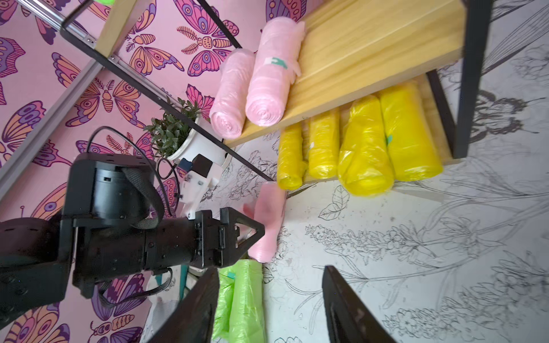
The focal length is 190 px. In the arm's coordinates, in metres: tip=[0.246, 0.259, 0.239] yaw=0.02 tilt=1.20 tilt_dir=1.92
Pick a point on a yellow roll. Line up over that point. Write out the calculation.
Yellow roll: pixel (410, 145)
Where the gripper would land: (387, 301)
Offset right in the image ~ 0.088 m
Offset up in the image ~ 0.154 m
Image right, in the arm's axes = (cos(yaw), sin(yaw)) = (cos(0.02), sin(0.02)) = (1.000, 0.020)
Image up, in the arm's axes = (-sin(yaw), cos(yaw)) = (-0.020, 1.000)
Move = offset right * image right + offset up * image up = 0.088 * (1.000, 0.020) + 0.154 * (-0.020, 1.000) = (0.085, 0.156) m
New position = tip + move = (0.246, 0.259) + (0.085, 0.156) = (0.331, 0.415) m
Length of the move = sqrt(0.085**2 + 0.156**2) = 0.178 m
Lined up to begin with (within 0.02 m)? 0.178 >= 0.02, so no
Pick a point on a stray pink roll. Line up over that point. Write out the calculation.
Stray pink roll: pixel (277, 69)
Where the gripper would land: (387, 301)
Offset right in the image ~ -0.003 m
Offset up in the image ~ 0.199 m
Image right, in the arm's axes = (cos(yaw), sin(yaw)) = (cos(0.02), sin(0.02)) = (1.000, 0.020)
Image up, in the arm's axes = (-sin(yaw), cos(yaw)) = (-0.020, 1.000)
Move = offset right * image right + offset up * image up = -0.003 * (1.000, 0.020) + 0.199 * (-0.020, 1.000) = (-0.007, 0.199) m
New position = tip + move = (0.246, 0.259) + (-0.007, 0.199) = (0.239, 0.458) m
Length of the move = sqrt((-0.007)**2 + 0.199**2) = 0.199 m
Lined up to begin with (within 0.02 m)? 0.199 >= 0.02, so no
